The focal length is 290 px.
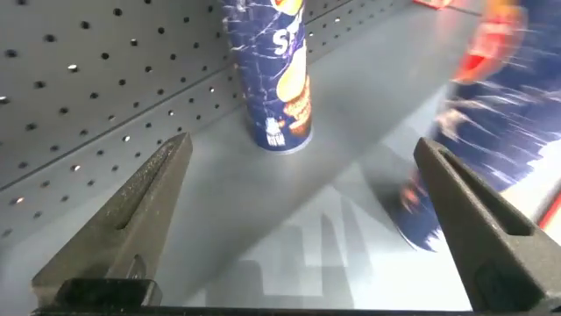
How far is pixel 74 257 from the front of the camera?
7.0 cm

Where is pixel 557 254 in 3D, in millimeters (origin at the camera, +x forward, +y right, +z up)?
(73, 72, -24)

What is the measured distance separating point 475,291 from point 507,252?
0.78 inches

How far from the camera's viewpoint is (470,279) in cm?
8.8

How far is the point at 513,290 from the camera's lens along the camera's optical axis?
7.2 centimetres

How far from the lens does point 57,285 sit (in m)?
0.063

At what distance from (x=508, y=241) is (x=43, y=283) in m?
0.116

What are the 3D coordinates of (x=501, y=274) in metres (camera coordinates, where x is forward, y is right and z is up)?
(0.075, 0.059, -0.030)

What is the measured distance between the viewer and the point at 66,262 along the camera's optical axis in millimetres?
68

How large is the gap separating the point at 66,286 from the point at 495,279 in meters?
0.108

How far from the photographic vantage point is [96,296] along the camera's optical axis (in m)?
0.062

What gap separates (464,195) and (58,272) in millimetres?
117

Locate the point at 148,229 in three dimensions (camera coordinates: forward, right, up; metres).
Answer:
(0.087, -0.040, -0.021)

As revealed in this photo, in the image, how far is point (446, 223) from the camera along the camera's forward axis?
0.102 m

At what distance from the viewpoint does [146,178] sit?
0.316ft

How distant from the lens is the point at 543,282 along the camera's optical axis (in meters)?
0.066
